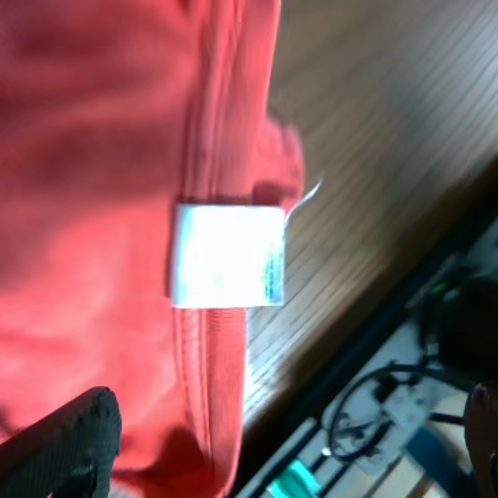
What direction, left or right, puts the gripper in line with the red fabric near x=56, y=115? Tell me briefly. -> Left, I think.
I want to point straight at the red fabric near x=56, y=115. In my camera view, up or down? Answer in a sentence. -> The answer is up.
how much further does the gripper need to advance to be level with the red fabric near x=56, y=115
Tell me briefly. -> Close to 97 mm.
